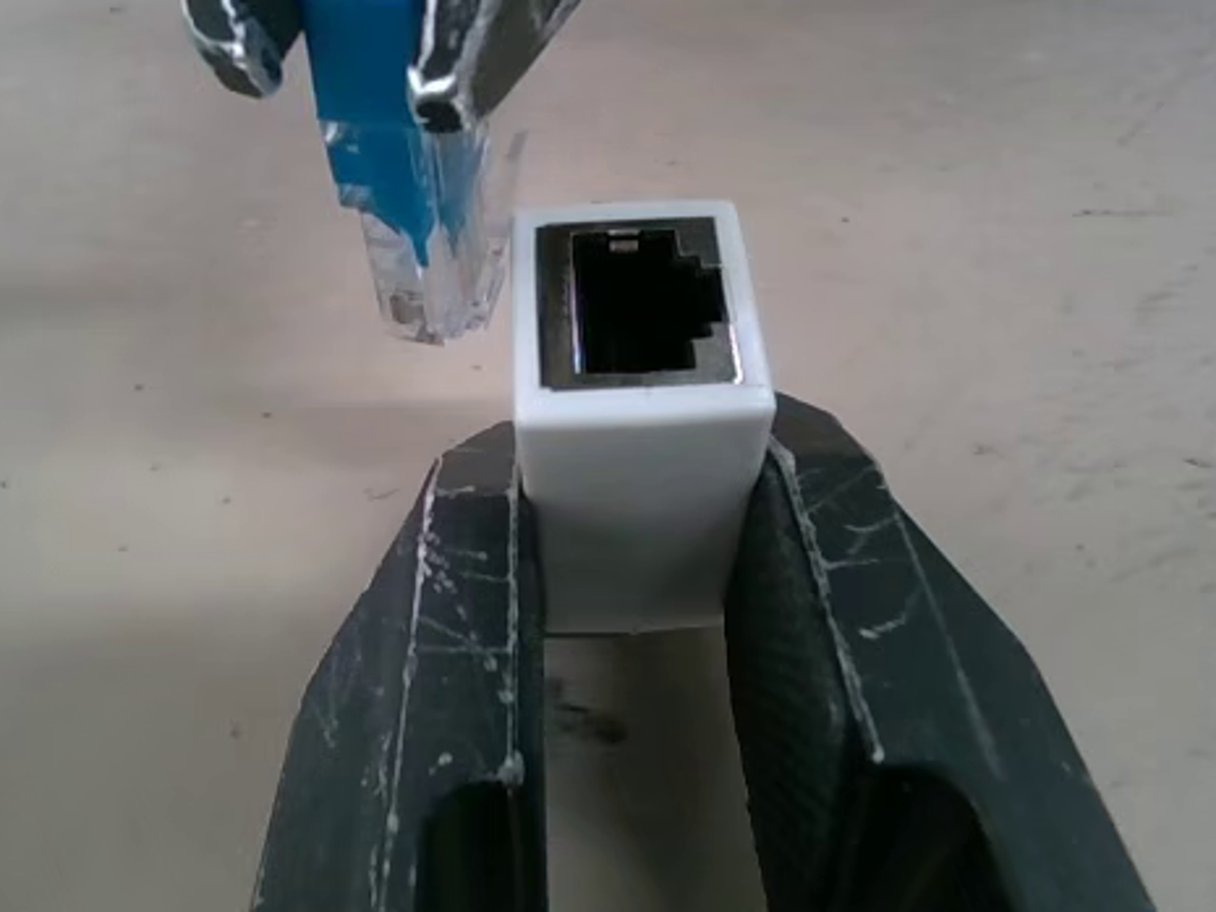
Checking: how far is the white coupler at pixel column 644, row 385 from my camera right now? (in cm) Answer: About 7.4cm
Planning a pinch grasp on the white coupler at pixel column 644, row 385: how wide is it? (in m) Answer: About 0.018m
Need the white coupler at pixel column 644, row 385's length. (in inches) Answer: About 1.4in
